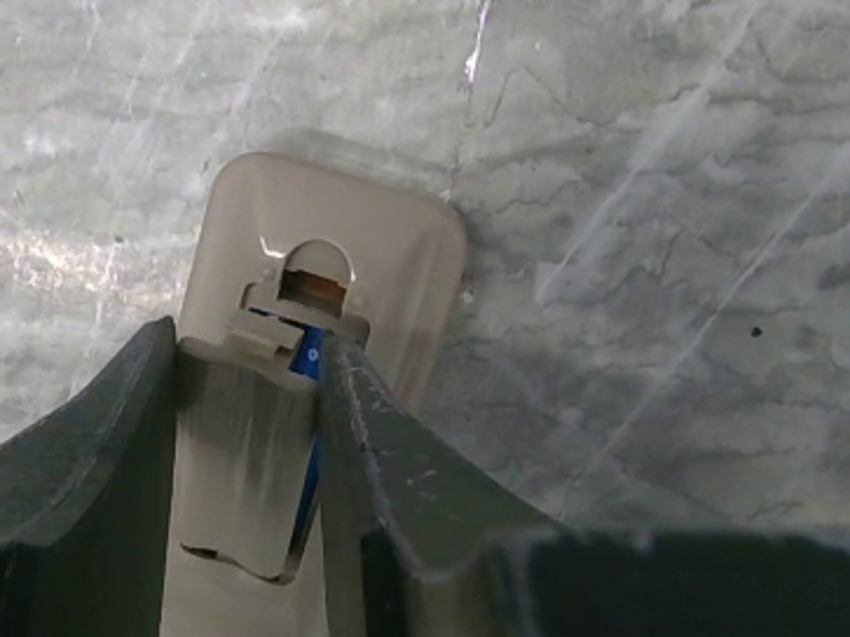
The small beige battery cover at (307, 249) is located 1.0 in from the end effector's fingertips.
